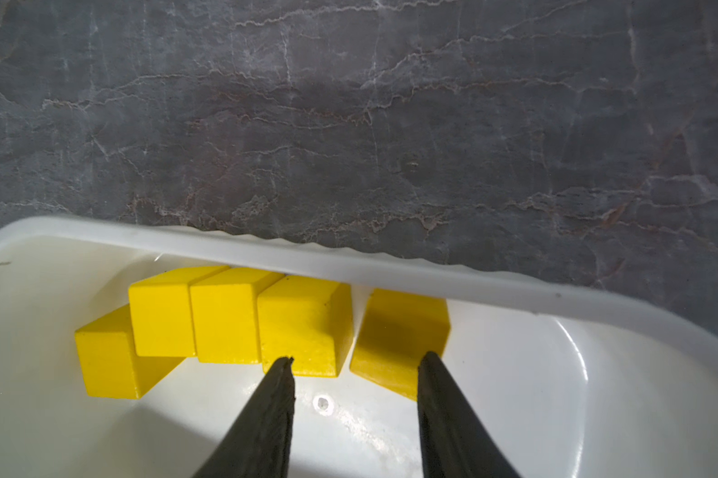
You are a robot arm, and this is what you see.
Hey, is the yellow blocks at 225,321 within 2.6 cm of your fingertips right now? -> no
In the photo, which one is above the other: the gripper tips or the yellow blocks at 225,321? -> the yellow blocks at 225,321
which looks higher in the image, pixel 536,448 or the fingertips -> the fingertips
